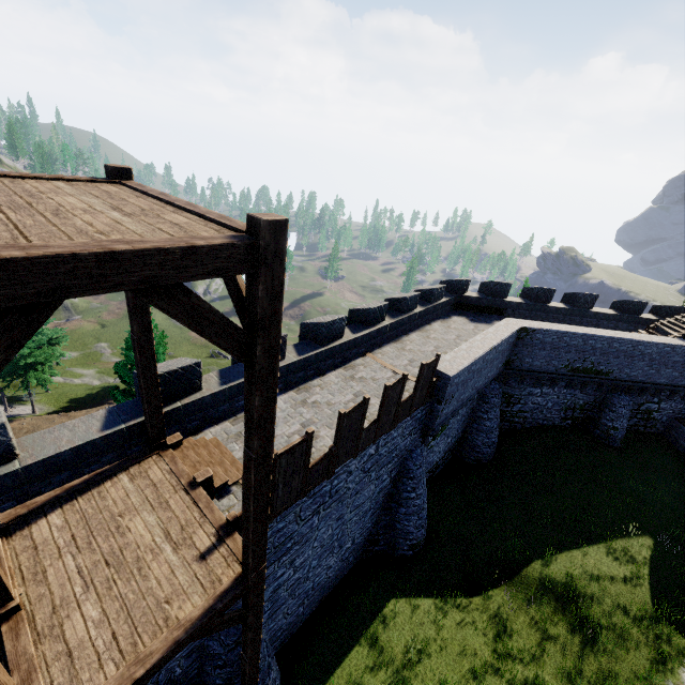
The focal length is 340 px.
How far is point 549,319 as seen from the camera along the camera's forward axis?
883 inches

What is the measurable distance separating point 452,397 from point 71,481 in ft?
39.8

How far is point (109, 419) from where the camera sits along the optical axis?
27.2 ft

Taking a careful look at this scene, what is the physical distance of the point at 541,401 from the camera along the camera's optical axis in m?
21.2

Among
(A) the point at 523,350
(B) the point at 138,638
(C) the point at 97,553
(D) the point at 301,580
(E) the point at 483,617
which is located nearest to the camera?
(B) the point at 138,638

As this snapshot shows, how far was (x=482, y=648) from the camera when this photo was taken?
12203mm

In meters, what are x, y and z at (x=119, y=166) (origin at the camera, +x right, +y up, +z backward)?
(-3.48, 2.75, -5.34)

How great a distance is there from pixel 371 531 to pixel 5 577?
1245 cm

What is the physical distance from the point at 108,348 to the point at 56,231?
69009 mm

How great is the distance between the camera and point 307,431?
295 inches

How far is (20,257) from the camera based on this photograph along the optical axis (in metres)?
2.05

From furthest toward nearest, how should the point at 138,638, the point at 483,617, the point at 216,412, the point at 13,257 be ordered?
the point at 483,617 > the point at 216,412 > the point at 138,638 > the point at 13,257

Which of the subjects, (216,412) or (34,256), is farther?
(216,412)

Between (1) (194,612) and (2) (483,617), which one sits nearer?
(1) (194,612)

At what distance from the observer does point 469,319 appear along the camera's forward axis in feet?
68.0

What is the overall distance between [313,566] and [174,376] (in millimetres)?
7761

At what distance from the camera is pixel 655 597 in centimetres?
1314

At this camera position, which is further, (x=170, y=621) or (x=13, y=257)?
(x=170, y=621)

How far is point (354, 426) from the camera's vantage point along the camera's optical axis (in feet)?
30.0

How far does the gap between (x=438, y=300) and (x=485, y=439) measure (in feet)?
28.2

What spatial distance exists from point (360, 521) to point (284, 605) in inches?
145

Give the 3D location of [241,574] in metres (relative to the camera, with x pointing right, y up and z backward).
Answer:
(-1.77, -4.05, -5.99)

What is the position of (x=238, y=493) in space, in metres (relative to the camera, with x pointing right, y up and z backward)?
(-2.49, -3.61, -8.16)
